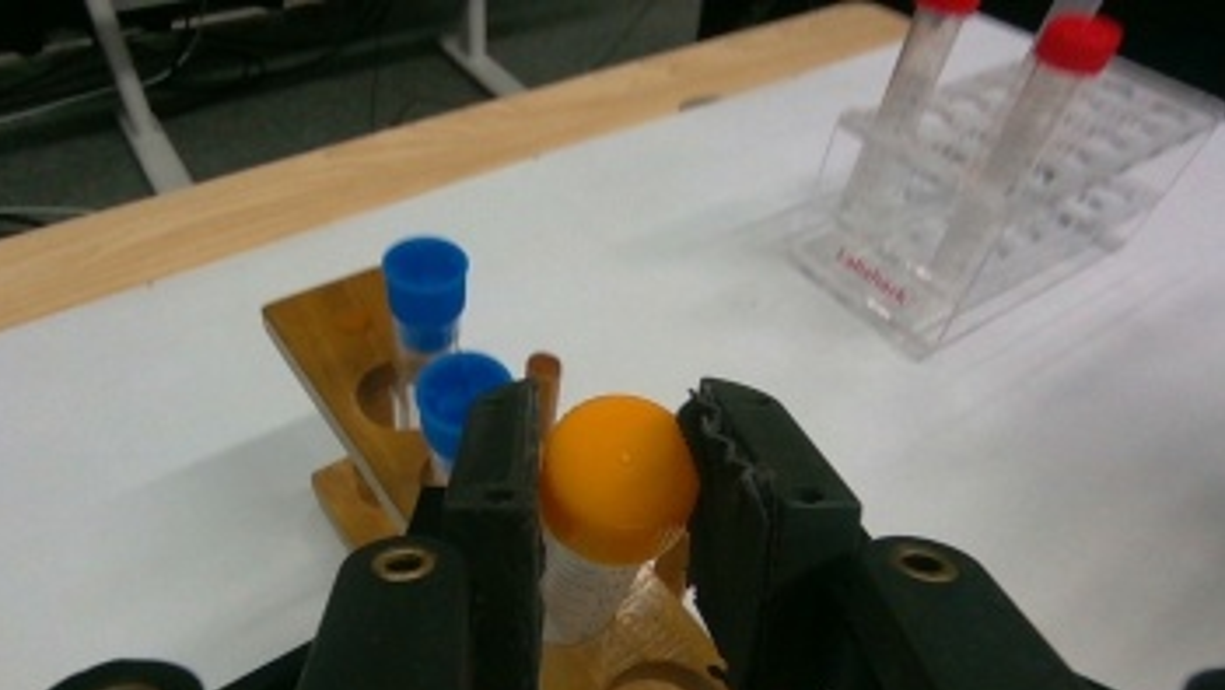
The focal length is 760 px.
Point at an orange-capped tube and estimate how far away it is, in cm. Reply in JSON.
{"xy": [621, 485], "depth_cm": 8.3}
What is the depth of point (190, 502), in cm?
25.2
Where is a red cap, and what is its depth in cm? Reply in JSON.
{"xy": [1079, 43], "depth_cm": 22.9}
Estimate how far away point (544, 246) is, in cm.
35.3
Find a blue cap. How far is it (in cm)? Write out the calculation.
Position in the image: (460, 376)
Edge pixels: (425, 432), (480, 355)
Size in the image = √((480 − 425)² + (432 − 355)²) = 95 px
Actual size ≈ 1.6 cm
Distance = focal length × actual size / size in the image = 760 × 1.6 / 95 = 12.8 cm
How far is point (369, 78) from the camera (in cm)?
174.5
